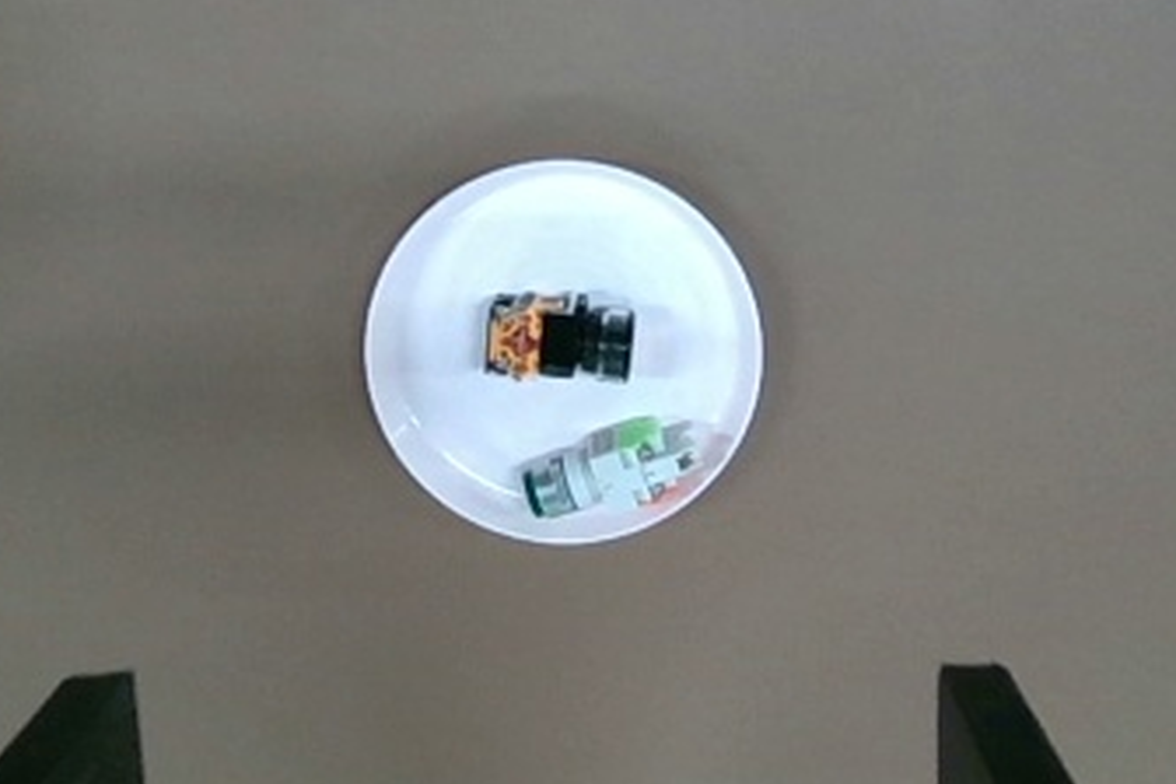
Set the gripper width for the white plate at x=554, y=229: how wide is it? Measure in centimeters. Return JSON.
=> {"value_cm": 18.4}
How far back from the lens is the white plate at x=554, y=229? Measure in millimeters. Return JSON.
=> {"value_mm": 631}
